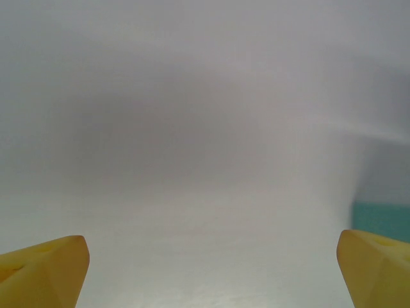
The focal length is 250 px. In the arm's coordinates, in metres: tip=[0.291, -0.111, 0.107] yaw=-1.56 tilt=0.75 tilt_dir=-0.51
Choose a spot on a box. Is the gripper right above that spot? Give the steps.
Box: pixel (384, 220)
Spot straight below the gripper: (153, 224)
Offset right in the picture: about 0.241 m
Offset up in the picture: about -0.006 m
Picture right, in the arm's axes = (cos(yaw), sin(yaw)) = (cos(-1.56), sin(-1.56)) = (0.011, -1.000)
Picture up, in the arm's axes = (-sin(yaw), cos(yaw)) = (1.000, 0.011)
Move = offset right * picture right + offset up * picture up = 0.241 * (0.011, -1.000) + (-0.006) * (1.000, 0.011) = (-0.003, -0.241) m
Goal = tip + move = (0.291, -0.111) + (-0.003, -0.241) = (0.288, -0.352) m
Length of the move = sqrt((-0.003)^2 + (-0.241)^2) = 0.241 m
Lined up (within 0.02 m)? 0.241 >= 0.02, so no
